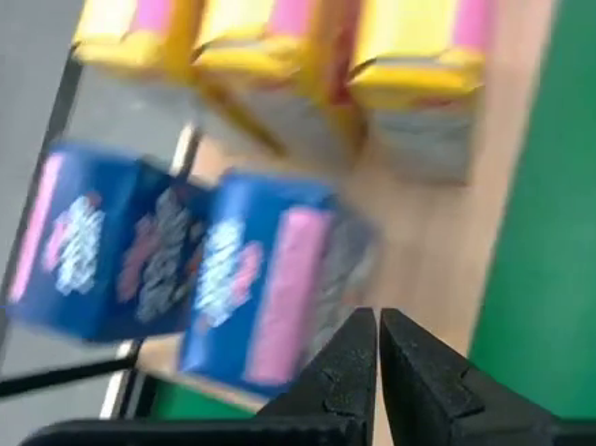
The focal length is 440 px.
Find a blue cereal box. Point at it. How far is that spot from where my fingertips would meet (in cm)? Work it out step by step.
Where the fingertips would meet: pixel (377, 327), depth: about 11.0 cm
Blue cereal box: pixel (119, 216), depth: about 15.9 cm
Ahead = object depth - fingertip depth = 15.9 - 11.0 = 4.9 cm
Right of the fingertips: about -8.8 cm
Down from the fingertips: about -3.1 cm
Total distance = sqrt(ahead^2 + right^2 + down^2) = sqrt(4.9^2 + (-8.8)^2 + (-3.1)^2) = 10.5 cm
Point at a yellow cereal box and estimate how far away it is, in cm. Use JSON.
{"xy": [134, 38], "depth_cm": 16.0}
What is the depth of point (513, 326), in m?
0.28
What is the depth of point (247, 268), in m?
0.14
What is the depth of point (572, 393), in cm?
26.6
